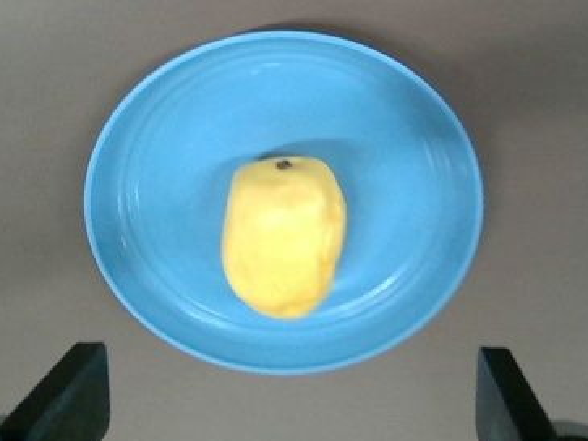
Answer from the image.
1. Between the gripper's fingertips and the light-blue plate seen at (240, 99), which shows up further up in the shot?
the light-blue plate seen at (240, 99)
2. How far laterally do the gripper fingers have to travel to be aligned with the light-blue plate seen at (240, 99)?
left 3.7 centimeters
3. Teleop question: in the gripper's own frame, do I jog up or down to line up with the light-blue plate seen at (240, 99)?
up
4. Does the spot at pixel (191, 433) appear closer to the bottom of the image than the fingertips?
yes
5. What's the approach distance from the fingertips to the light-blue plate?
15.5 centimeters
